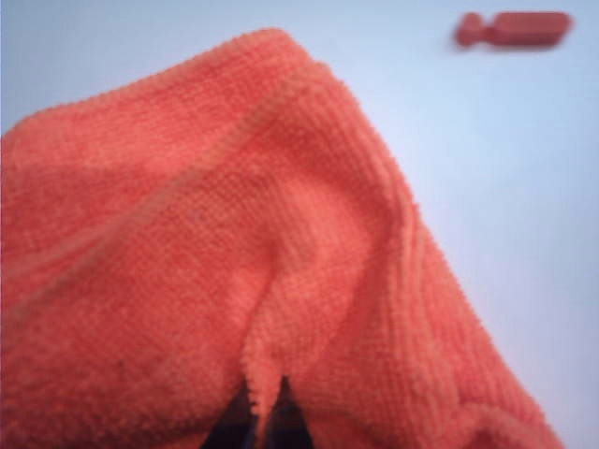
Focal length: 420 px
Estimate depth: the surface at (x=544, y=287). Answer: 10.6 cm
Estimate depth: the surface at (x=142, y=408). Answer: 10.1 cm
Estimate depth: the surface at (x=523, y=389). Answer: 10.2 cm
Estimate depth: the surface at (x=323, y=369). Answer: 10.2 cm
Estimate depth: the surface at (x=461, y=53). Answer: 11.9 cm
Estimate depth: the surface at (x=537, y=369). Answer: 10.3 cm
